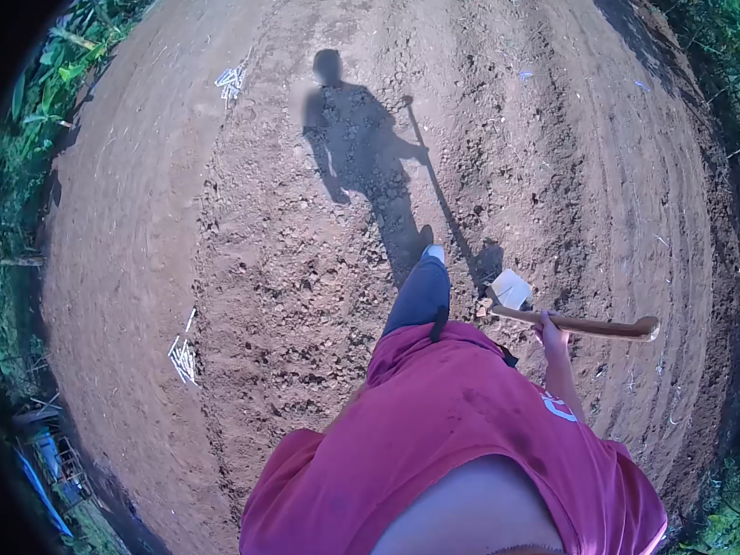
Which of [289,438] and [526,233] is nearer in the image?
[289,438]

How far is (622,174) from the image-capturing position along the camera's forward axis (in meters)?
1.156

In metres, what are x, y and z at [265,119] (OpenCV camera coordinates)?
(-0.676, -0.967, 1.516)

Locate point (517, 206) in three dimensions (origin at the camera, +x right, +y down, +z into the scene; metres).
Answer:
(0.743, -0.370, 1.310)

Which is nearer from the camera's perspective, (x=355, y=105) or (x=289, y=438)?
(x=289, y=438)

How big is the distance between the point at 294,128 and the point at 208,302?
3.578 feet

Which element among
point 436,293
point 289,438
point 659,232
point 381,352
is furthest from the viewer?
point 659,232

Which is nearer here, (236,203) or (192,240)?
(236,203)

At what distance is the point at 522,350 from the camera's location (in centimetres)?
133.0

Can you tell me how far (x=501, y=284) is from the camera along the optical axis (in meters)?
1.162

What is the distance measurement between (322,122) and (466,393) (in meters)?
1.592

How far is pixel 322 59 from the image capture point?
56.45 inches

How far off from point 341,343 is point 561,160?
1.574 meters

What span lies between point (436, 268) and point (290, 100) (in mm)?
1485

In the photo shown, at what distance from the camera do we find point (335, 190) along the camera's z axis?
147.7 cm

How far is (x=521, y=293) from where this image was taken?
1.124 metres

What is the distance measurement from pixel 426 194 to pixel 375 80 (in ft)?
2.536

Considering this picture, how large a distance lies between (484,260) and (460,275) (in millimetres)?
139

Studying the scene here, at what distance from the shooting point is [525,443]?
0.174 metres

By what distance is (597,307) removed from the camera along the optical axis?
1159 millimetres

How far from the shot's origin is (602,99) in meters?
1.140

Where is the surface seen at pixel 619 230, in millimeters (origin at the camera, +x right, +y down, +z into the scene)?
(1388, -286, 1159)

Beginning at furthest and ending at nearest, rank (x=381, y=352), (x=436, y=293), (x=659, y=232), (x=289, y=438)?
1. (x=659, y=232)
2. (x=436, y=293)
3. (x=381, y=352)
4. (x=289, y=438)
